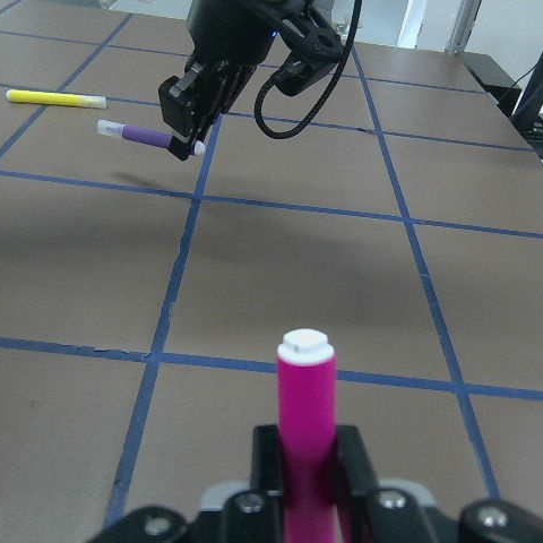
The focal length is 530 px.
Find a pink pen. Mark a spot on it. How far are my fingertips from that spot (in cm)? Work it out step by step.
Where the fingertips would meet: at (305, 460), depth: about 16.0 cm
Pink pen: at (306, 355), depth: about 13.4 cm
Forward = object depth - fingertip depth = 13.4 - 16.0 = -2.6 cm
Right of the fingertips: about -0.2 cm
Down from the fingertips: about -3.6 cm
Total distance = sqrt(forward^2 + right^2 + down^2) = sqrt((-2.6)^2 + (-0.2)^2 + (-3.6)^2) = 4.4 cm
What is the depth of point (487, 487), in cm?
35.0
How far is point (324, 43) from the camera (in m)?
0.433
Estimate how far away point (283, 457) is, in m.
0.142
